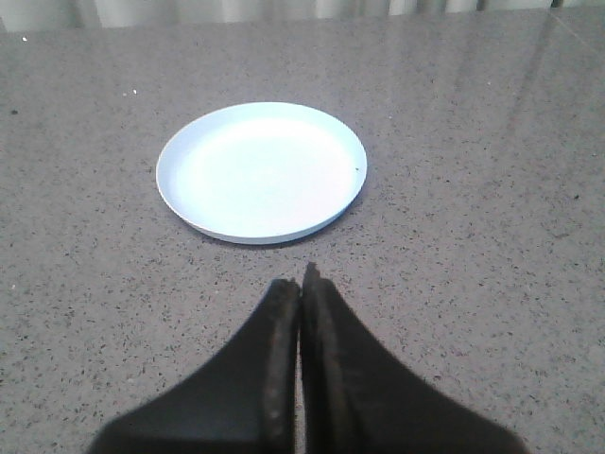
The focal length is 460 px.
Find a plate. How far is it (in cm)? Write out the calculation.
Location: (255, 172)
Endpoints: (156, 173), (365, 173)
Size in pixels = 365 - 156 = 209 px
Real size ~ 17.9 cm
Distance = focal length * real size / size in pixels = 460 * 17.9 / 209 = 39.4 cm
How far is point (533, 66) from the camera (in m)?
0.555
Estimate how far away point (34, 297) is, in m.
0.330
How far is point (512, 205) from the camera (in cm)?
38.8
